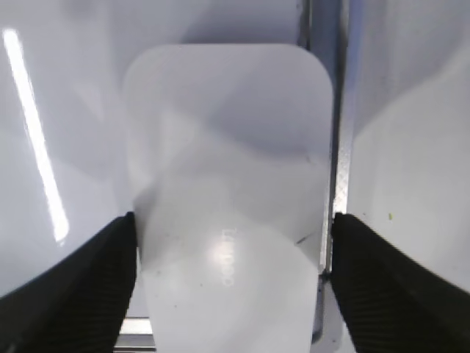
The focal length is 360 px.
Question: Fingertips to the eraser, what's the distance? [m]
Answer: 0.022

